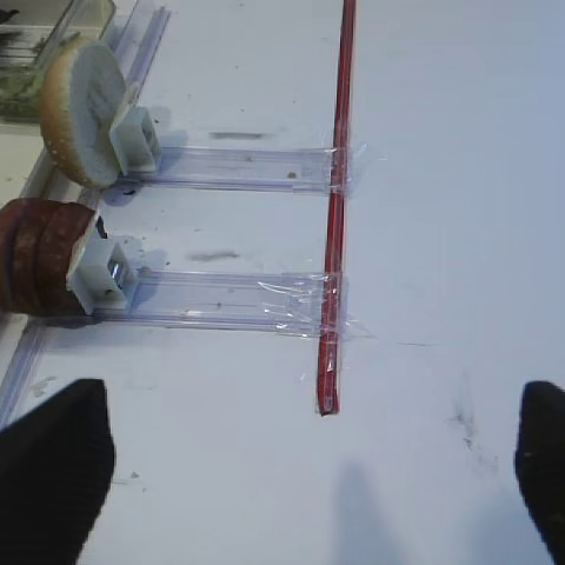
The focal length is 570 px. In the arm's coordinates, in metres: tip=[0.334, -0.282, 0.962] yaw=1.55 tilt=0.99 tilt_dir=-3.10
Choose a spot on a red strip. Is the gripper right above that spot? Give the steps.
Red strip: pixel (328, 405)
Spot straight below the gripper: (345, 556)
Error right in the picture ≈ -0.006 m
Error up in the picture ≈ 0.070 m
Picture right, in the arm's axes = (cos(yaw), sin(yaw)) = (cos(1.55), sin(1.55)) = (0.021, 1.000)
Picture up, in the arm's axes = (-sin(yaw), cos(yaw)) = (-1.000, 0.021)
Move = error right × picture right + error up × picture up = -0.006 × (0.021, 1.000) + 0.070 × (-1.000, 0.021) = (-0.070, -0.005) m
Target = tip + move = (0.334, -0.282) + (-0.070, -0.005) = (0.264, -0.287) m
Length of the move = √((-0.070)² + (-0.005)²) = 0.070 m
Lined up (within 0.02 m)? 0.070 ≥ 0.02, so no
